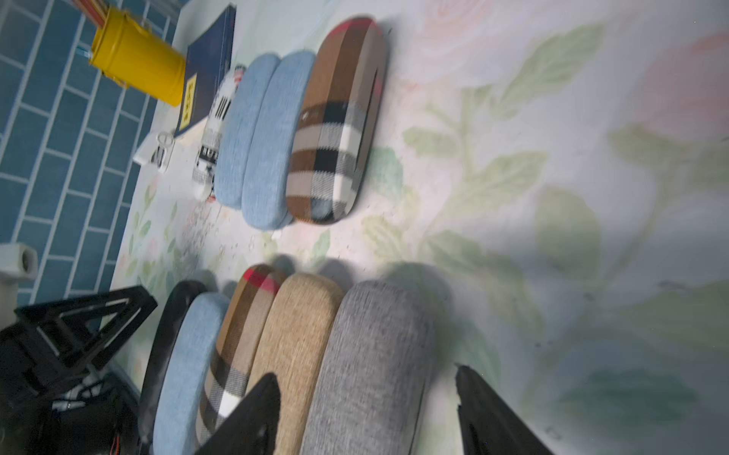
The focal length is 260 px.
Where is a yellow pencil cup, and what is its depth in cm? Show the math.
Position in the image: (135, 59)
Opposite edges: (127, 85), (156, 36)
Size in the image = √((156 - 127)² + (85 - 36)²) = 57 px
True size ≈ 9.4 cm
Depth = focal length · true size / size in the image = 260 · 9.4 / 57 = 42.9 cm
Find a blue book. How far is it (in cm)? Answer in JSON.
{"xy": [211, 49], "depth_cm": 42.5}
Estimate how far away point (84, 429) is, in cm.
31.5
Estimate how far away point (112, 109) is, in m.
0.569
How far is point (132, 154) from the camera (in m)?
0.601
